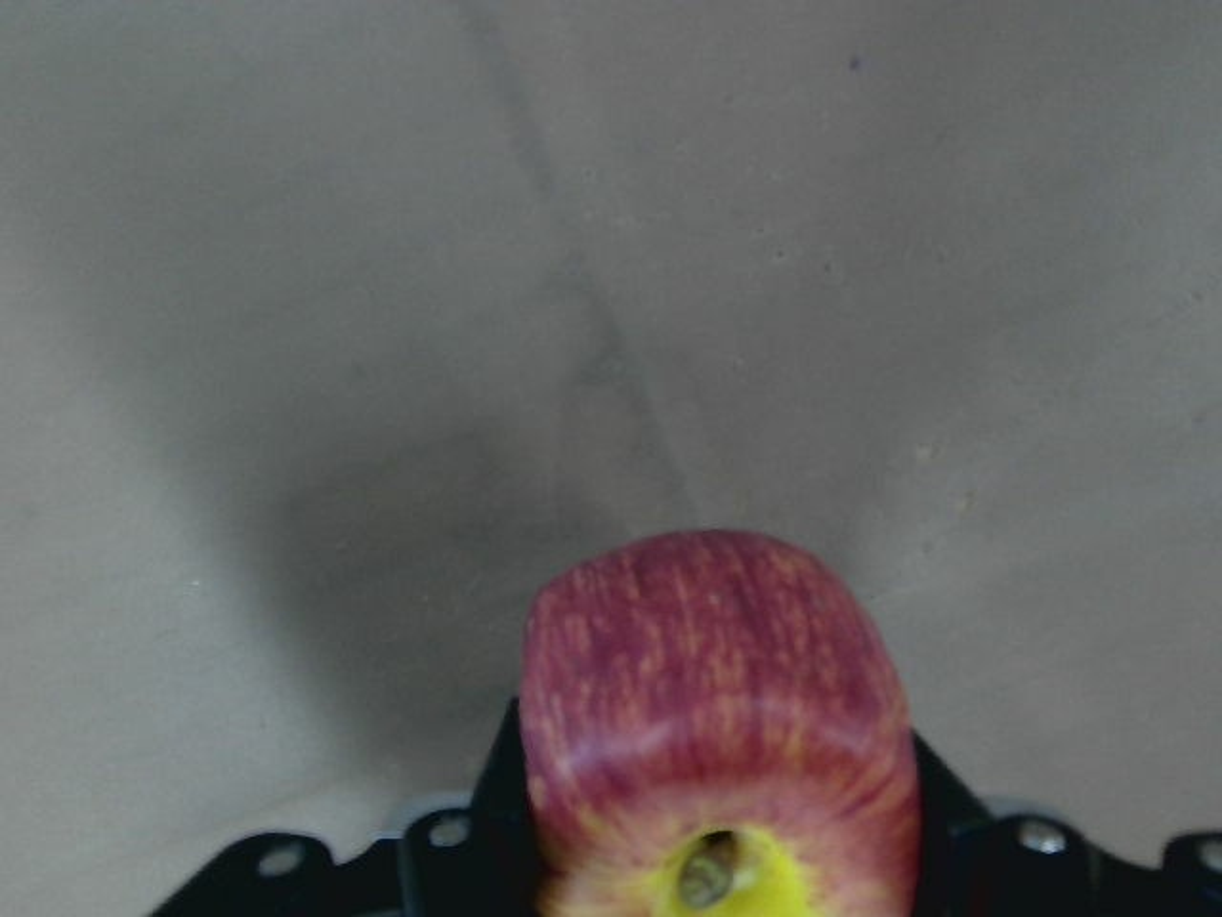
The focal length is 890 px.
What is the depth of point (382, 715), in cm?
20.2
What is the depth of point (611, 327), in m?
0.177
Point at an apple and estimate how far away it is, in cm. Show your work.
Pixel: (718, 734)
Opposite edges: (522, 724), (907, 724)
Size in the image = 907 − 522 = 385 px
Actual size ≈ 5.2 cm
Distance = focal length × actual size / size in the image = 890 × 5.2 / 385 = 12.0 cm
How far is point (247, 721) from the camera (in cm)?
20.3
